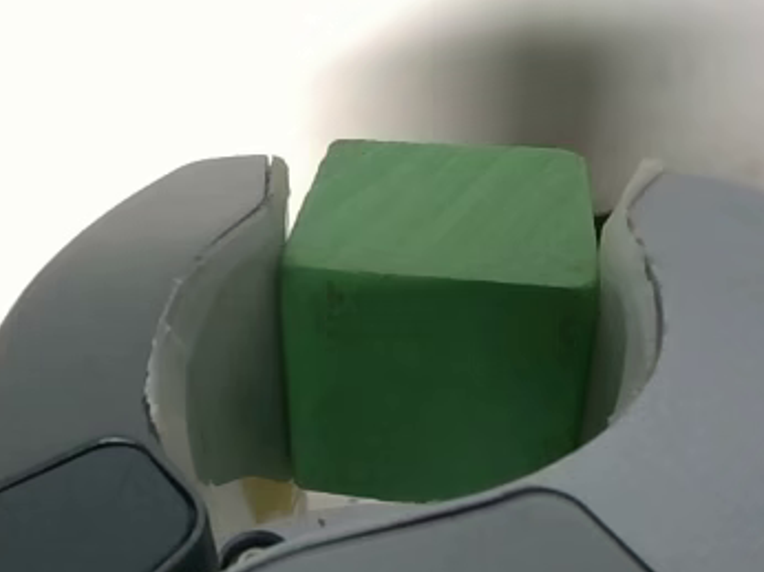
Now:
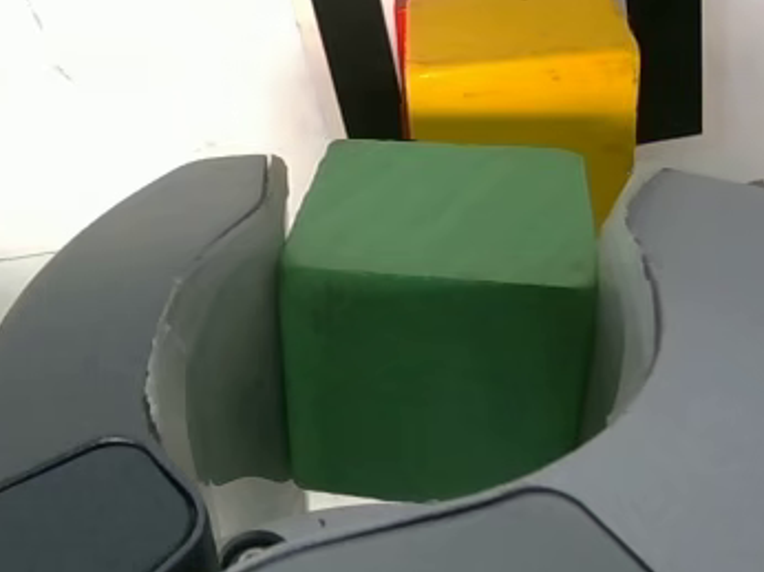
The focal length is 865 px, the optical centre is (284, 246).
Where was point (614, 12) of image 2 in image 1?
hidden
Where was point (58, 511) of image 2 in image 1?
on the gripper
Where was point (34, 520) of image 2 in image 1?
on the gripper
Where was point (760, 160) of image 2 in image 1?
out of view
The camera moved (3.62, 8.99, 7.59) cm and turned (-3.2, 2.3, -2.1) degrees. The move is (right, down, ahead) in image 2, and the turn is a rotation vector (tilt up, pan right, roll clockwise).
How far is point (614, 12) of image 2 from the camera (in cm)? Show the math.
Same point in image 1: hidden, so can't triangulate
Estimated depth ≈ 16.0 cm
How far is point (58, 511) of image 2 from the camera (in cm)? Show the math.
Same point in image 1: it moves with the camera, so can't triangulate
Estimated depth ≈ 7.0 cm
